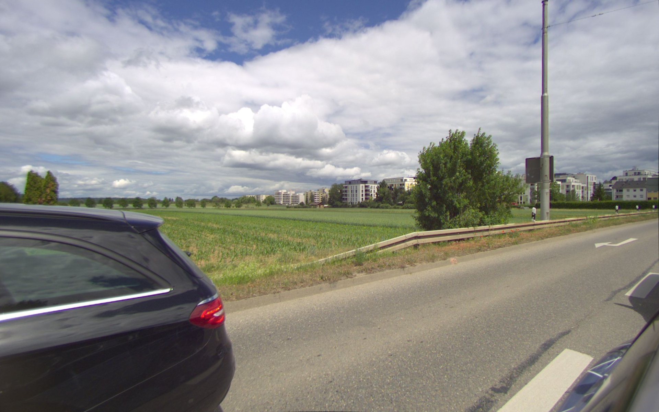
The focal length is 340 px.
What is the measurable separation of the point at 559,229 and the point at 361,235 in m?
11.9

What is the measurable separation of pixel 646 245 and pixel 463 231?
6702mm

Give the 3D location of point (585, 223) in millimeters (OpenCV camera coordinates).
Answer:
(13217, 1058, 17313)

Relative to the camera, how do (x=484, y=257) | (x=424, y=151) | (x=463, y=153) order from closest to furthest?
(x=484, y=257) < (x=463, y=153) < (x=424, y=151)

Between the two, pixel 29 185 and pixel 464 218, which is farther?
pixel 29 185

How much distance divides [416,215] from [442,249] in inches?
89.8

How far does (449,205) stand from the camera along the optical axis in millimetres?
10824

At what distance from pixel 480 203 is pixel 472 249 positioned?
244 cm

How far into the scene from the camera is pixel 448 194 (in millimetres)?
10357

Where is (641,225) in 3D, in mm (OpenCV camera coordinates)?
(18664, 1349, 20088)

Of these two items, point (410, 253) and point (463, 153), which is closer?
point (410, 253)

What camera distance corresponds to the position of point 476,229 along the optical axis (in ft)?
35.6

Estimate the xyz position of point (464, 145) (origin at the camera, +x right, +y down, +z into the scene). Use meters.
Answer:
(4.20, -1.66, 10.28)

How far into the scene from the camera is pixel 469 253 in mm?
8713

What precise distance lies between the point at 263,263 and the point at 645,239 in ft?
48.5

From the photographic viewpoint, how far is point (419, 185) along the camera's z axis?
10928 millimetres

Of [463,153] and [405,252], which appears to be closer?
[405,252]

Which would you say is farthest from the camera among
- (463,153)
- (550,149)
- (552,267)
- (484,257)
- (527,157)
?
(527,157)

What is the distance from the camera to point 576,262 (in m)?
8.31

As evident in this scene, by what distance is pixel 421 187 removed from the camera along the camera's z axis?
428 inches

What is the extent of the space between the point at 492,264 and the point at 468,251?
86 centimetres

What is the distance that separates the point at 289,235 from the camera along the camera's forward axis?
1048 inches

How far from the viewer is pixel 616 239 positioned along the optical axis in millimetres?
13158
